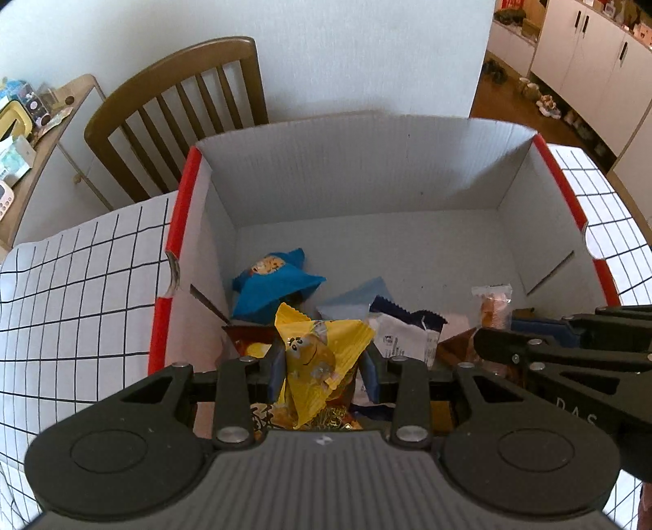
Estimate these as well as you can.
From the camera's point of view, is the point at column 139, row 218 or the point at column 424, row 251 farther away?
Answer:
It would be the point at column 139, row 218.
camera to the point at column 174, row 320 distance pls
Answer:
Around 5.9 inches.
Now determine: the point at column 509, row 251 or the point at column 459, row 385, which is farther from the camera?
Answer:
Probably the point at column 509, row 251.
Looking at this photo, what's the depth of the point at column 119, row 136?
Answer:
It's roughly 20.9 inches from the lens.
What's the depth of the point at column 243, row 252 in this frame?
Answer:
I'd estimate 10.9 inches.
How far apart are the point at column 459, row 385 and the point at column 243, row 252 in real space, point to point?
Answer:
My estimate is 9.1 inches.
